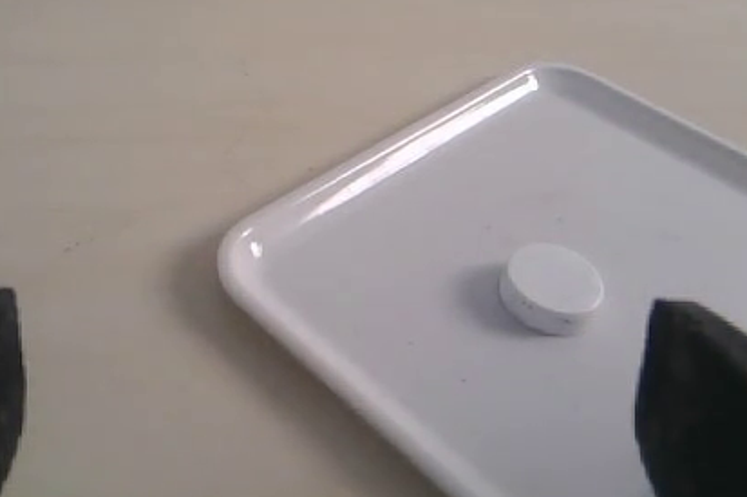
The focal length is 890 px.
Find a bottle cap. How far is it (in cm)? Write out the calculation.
Position in the image: (552, 288)
Opposite edges: (509, 261), (590, 315)
Apparent span = sqrt((590 - 509)^2 + (315 - 261)^2) = 97 px
Real span ≈ 3.8 cm
Distance = focal length * real span / apparent span = 890 * 3.8 / 97 = 34.9 cm
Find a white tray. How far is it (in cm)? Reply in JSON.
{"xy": [662, 190], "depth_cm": 43.9}
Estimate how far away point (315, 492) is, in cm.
29.2
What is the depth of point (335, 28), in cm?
54.3
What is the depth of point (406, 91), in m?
0.492
